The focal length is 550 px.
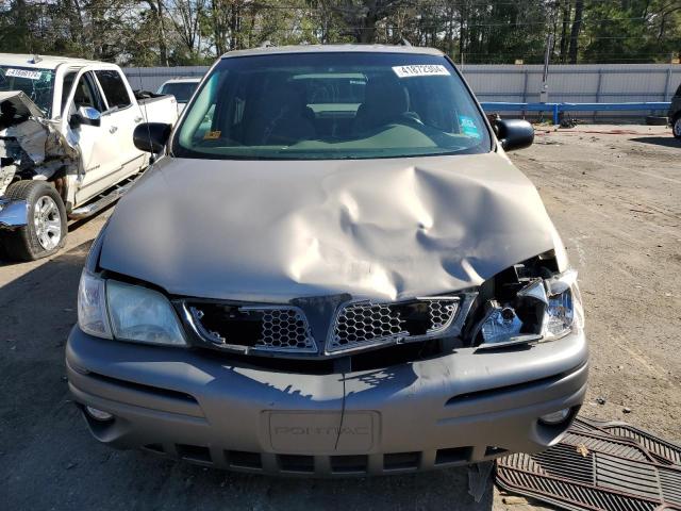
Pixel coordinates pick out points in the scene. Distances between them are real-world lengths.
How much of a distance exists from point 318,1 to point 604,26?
71.0 feet

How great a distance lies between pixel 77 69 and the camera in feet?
21.7

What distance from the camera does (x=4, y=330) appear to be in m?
4.00

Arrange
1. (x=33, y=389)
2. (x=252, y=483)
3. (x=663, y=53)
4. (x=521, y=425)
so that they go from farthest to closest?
(x=663, y=53)
(x=33, y=389)
(x=252, y=483)
(x=521, y=425)

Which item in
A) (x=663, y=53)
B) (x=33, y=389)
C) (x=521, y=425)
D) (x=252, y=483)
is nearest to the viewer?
(x=521, y=425)

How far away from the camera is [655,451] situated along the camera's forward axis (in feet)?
8.67

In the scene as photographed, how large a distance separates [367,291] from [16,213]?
15.1 feet

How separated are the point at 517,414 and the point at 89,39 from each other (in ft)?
109

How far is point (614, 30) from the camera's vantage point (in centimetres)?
4147

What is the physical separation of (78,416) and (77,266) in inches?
109

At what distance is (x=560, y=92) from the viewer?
26.7 m

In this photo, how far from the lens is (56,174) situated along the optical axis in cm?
602

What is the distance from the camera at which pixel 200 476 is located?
8.09 ft

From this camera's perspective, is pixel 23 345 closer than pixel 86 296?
No

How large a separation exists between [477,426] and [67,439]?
2051 millimetres

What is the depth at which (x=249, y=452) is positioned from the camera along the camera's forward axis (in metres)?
1.96

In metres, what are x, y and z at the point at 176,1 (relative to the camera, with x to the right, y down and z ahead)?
(-9.66, -14.91, 32.59)

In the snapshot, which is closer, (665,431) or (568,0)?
(665,431)

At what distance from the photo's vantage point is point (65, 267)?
17.6ft

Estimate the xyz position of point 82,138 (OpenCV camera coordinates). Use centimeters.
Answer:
(-289, -131, 621)

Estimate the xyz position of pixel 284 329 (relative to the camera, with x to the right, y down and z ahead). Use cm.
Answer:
(-20, 26, 197)

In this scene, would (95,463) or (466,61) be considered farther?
(466,61)

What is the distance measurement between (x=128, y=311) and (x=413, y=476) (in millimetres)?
1411
